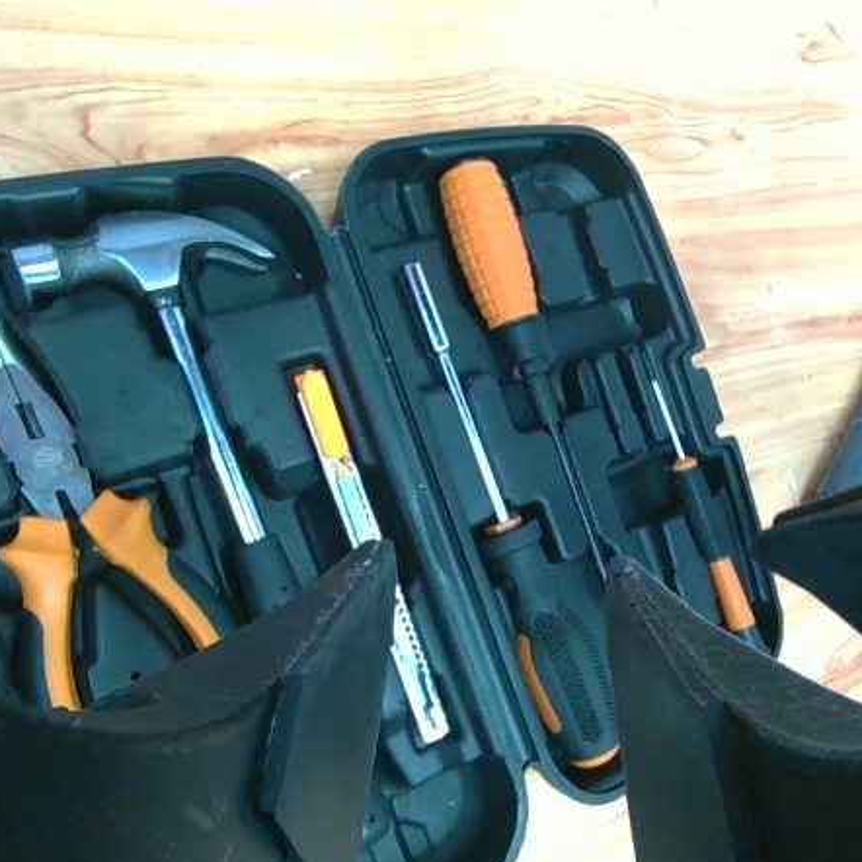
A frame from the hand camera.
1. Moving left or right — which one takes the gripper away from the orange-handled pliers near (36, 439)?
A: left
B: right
B
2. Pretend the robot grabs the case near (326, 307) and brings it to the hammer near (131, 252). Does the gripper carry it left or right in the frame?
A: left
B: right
A
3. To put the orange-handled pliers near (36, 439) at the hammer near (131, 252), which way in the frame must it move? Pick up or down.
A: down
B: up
B
